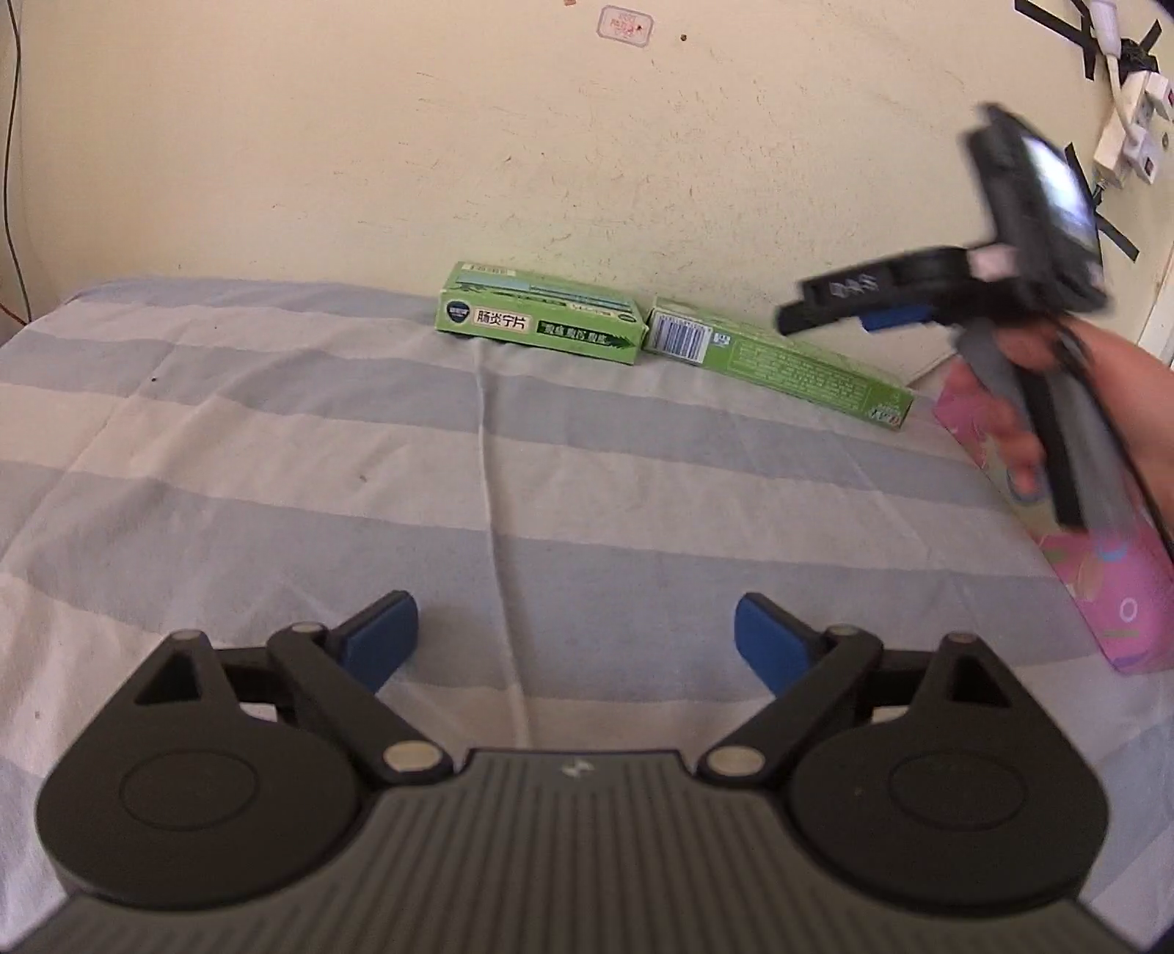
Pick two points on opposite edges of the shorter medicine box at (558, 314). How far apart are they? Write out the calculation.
Actual span ≈ 12.1 cm
Endpoints: (440, 294), (645, 330)
Span in pixels = √((645 - 440)² + (330 - 294)²) = 208 px
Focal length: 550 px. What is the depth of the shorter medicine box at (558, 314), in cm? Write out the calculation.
Distance = focal length · actual span / span in pixels = 550 · 12.1 / 208 = 32.0 cm
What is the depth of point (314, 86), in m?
0.26
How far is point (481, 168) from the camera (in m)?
0.32
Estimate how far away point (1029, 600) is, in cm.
21.4
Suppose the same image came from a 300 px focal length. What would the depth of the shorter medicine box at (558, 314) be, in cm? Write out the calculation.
Distance = focal length · actual span / span in pixels = 300 · 12.1 / 208 = 17.5 cm
